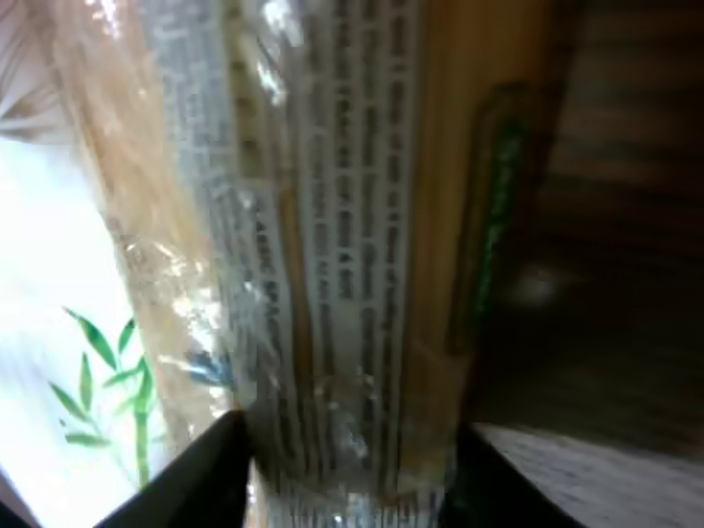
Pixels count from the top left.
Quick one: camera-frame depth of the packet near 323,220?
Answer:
5.9 cm.
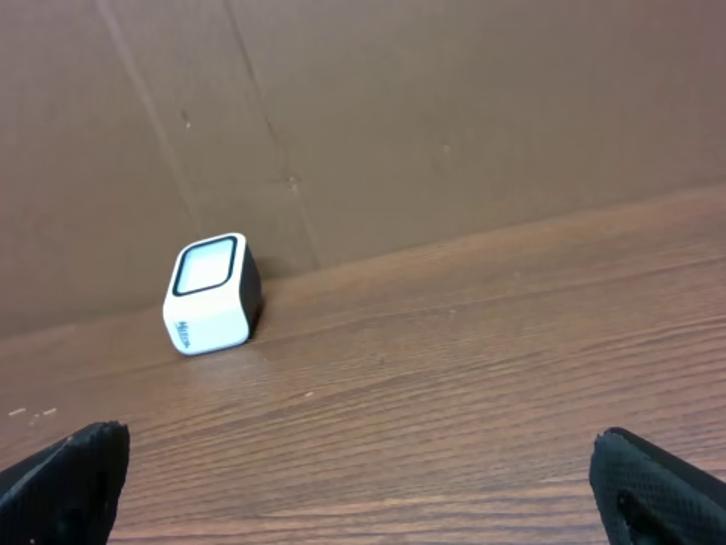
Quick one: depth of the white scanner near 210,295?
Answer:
52.5 cm.
